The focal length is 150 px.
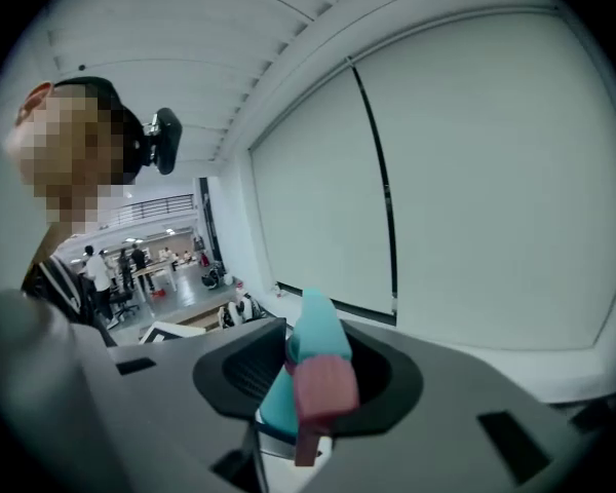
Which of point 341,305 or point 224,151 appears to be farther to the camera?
point 224,151

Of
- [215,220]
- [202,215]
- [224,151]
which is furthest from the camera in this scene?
[202,215]

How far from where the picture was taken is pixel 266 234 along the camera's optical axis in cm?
218.7

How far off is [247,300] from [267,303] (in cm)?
37.0

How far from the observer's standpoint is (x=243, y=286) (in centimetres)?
295.4

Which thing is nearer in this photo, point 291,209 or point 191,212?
point 291,209

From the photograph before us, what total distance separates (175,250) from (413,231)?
707.7 centimetres

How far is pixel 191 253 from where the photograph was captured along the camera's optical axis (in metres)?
5.363

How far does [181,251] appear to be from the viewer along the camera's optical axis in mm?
5080

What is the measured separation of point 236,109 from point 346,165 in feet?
5.329

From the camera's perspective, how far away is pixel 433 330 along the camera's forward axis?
837mm

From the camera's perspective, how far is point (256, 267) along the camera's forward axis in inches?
88.63

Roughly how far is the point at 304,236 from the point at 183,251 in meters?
6.031

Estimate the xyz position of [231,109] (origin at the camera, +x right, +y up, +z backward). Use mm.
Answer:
(-928, 1659, -1384)

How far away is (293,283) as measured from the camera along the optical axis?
199.6 cm

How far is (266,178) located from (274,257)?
1.081m

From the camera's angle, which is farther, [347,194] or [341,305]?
[341,305]

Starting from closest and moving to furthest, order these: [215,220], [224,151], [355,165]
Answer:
[355,165] < [224,151] < [215,220]

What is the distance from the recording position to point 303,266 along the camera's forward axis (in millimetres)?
1733

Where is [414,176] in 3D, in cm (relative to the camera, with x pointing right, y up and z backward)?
(61.7, 40.6, -74.7)

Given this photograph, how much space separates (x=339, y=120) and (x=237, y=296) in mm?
3068

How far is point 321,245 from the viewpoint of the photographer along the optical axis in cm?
144.5

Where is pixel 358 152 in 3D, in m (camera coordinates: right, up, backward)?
(0.353, 0.651, -0.945)
